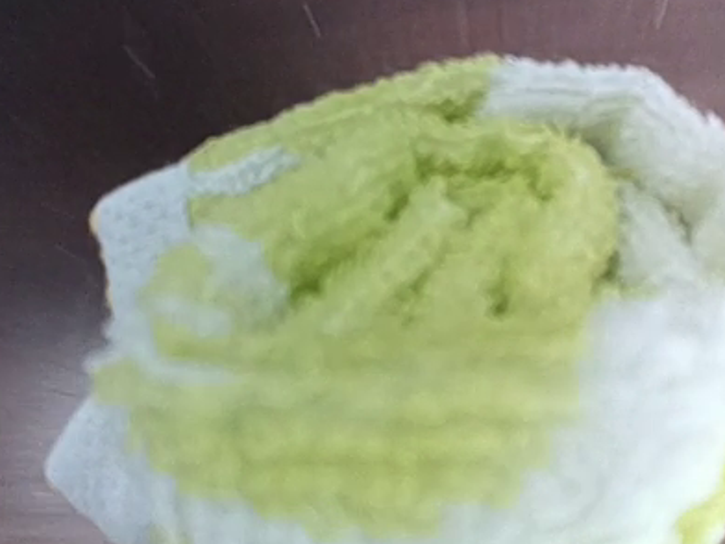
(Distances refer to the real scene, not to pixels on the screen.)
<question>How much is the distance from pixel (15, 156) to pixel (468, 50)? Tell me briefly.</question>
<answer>~12.1 cm</answer>
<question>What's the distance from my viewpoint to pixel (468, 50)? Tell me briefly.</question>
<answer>Roughly 15.8 cm.</answer>
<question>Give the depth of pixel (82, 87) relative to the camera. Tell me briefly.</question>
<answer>Estimated at 13.9 cm.</answer>
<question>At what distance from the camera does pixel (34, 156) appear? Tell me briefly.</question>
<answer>Around 14.0 cm.</answer>
